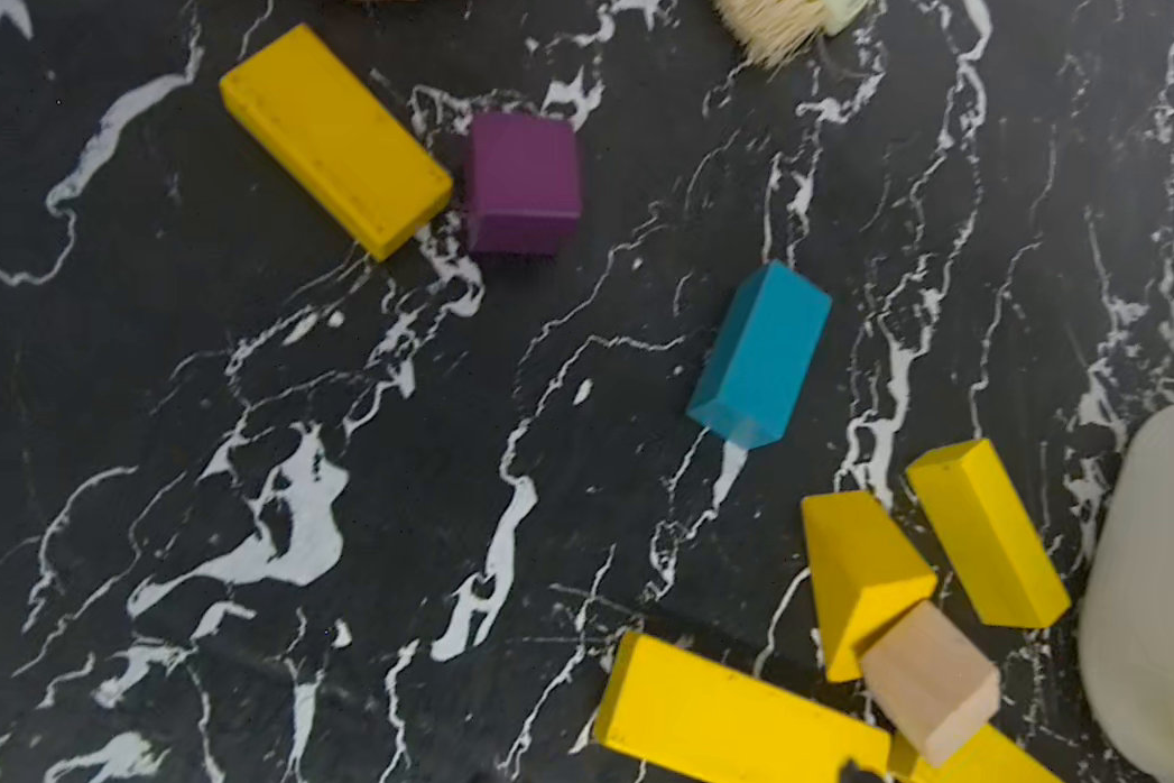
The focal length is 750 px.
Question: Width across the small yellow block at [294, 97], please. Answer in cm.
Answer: 3.1 centimeters

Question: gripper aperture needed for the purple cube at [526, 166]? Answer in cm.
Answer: 3.1 centimeters

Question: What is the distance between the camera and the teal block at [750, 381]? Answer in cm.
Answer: 23.1 centimeters

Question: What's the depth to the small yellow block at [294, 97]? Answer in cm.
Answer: 21.1 centimeters

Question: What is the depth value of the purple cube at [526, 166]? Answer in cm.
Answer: 21.5 centimeters

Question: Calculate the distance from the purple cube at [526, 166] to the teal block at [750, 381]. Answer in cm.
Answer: 8.8 centimeters

